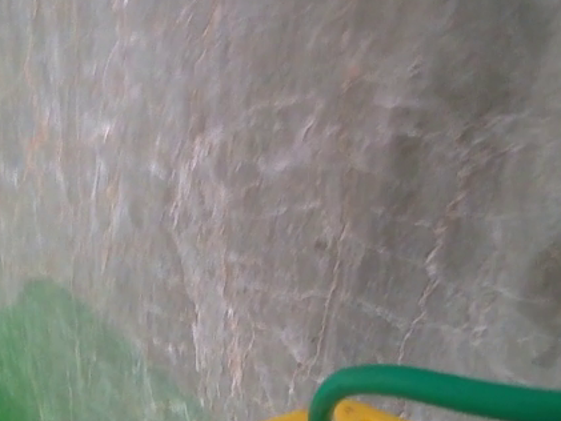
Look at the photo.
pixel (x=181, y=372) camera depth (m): 0.228
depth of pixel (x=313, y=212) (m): 0.171
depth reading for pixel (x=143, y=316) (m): 0.243
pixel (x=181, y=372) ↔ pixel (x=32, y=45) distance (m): 0.188
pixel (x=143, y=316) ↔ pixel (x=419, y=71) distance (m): 0.167
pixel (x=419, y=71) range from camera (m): 0.142
